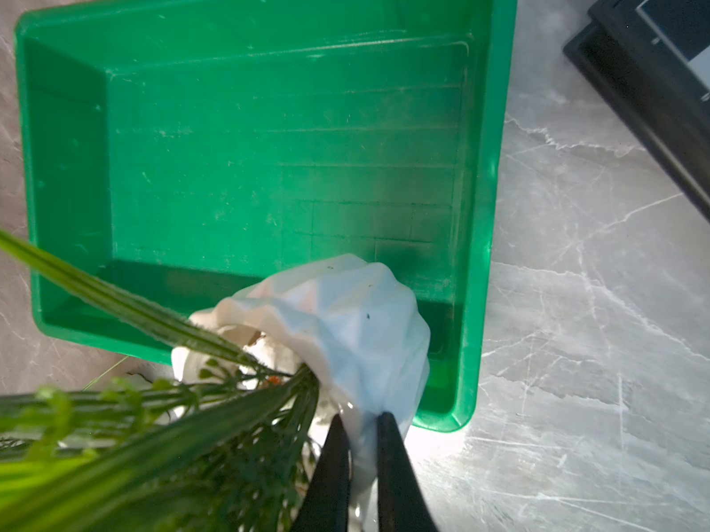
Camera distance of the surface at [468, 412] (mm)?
I'd estimate 173 mm.
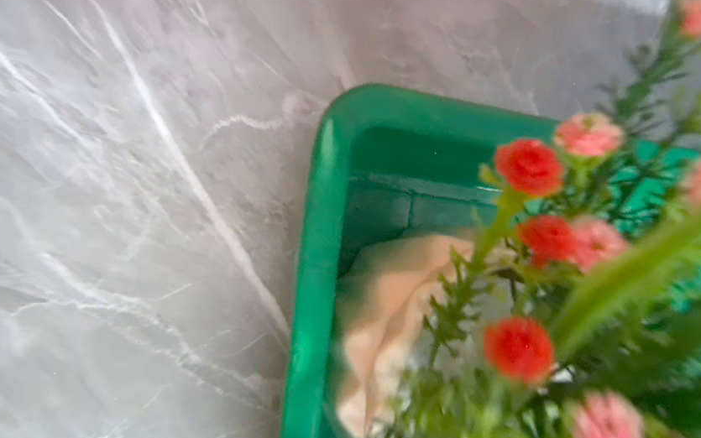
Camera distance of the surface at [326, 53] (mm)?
I'd estimate 226 mm.
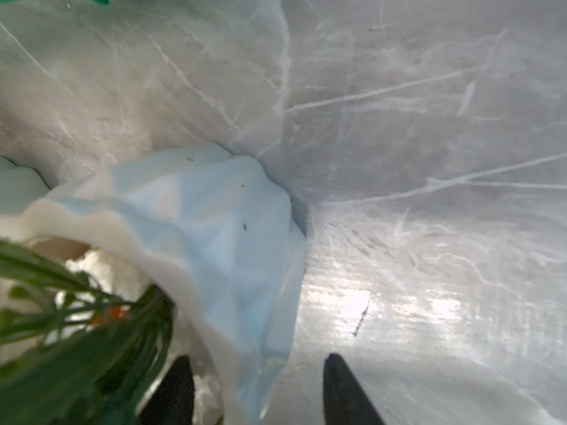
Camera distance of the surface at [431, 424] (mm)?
I'd estimate 163 mm.
